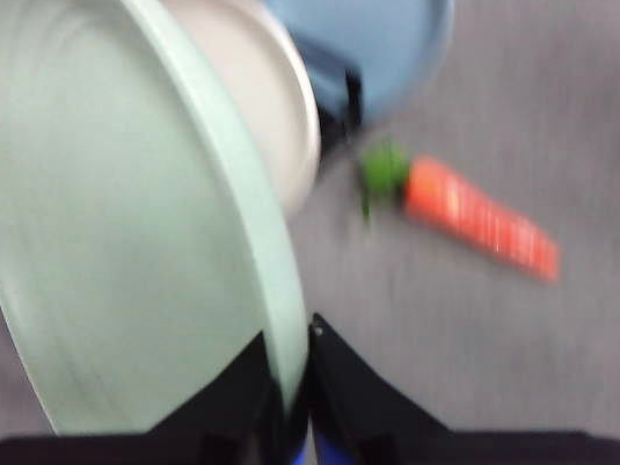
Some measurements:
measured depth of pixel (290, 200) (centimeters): 39.9
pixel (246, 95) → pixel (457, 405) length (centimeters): 28.2
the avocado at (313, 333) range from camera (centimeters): No avocado in view
